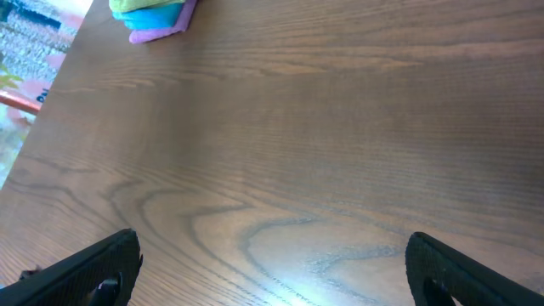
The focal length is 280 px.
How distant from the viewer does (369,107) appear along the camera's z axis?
297mm

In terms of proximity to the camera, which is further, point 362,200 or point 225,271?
point 225,271

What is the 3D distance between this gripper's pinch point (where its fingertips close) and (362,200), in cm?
19.8

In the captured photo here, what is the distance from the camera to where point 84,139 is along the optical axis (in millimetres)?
590

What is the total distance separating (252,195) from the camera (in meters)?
0.33

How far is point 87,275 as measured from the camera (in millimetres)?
71

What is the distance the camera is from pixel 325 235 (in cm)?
27.7

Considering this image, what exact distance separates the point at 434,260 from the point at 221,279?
0.29 metres

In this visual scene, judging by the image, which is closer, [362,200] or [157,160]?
[362,200]

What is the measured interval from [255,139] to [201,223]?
12.9 cm

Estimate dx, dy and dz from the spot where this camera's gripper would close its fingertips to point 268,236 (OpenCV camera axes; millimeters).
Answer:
(-1, 60, 212)

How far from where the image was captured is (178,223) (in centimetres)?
37.8

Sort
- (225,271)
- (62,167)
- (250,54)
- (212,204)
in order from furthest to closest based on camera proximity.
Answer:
(62,167) → (250,54) → (212,204) → (225,271)

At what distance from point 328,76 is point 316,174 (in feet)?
0.41

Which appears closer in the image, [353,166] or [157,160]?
[353,166]

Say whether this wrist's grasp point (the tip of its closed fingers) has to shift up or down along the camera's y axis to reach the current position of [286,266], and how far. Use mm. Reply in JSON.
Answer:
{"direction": "down", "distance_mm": 85}

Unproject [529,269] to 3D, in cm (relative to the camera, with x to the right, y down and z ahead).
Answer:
(18.7, 8.5, 19.8)

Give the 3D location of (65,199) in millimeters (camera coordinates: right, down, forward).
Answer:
(-409, 96, 548)

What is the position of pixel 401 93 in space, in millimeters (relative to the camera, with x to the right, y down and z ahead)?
(137, -61, 285)

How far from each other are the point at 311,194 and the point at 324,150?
5.0 centimetres

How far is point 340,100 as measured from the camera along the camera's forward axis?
12.48 inches

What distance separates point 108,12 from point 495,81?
2.966ft

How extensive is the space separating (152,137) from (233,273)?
0.909 ft

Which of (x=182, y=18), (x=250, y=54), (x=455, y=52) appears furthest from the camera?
(x=182, y=18)

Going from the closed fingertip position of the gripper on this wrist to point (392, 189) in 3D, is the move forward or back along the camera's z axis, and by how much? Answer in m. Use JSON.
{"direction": "forward", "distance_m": 0.165}

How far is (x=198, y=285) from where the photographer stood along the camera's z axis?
33.0 centimetres

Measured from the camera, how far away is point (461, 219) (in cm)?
22.6
